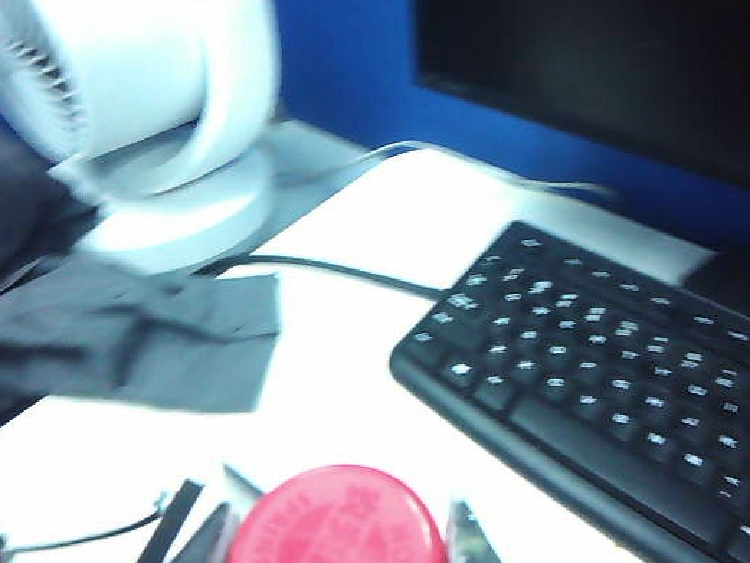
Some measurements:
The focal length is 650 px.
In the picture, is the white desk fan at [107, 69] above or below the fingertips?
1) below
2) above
2) above

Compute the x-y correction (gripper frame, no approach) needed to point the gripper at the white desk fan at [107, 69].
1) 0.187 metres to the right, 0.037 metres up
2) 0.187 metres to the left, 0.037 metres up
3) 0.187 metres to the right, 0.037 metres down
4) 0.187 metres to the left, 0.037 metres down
4) 0.187 metres to the left, 0.037 metres down

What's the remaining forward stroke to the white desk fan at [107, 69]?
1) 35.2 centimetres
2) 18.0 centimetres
1) 35.2 centimetres

